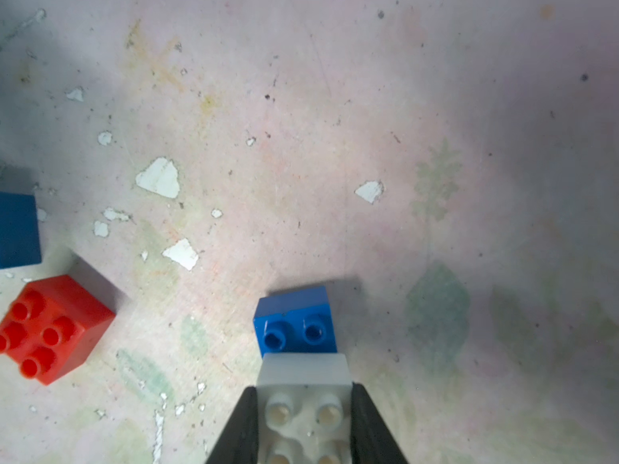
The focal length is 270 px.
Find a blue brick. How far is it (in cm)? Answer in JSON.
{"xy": [292, 318], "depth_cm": 10.6}
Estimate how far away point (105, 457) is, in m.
0.14
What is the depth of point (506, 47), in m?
0.12
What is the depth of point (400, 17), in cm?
12.5
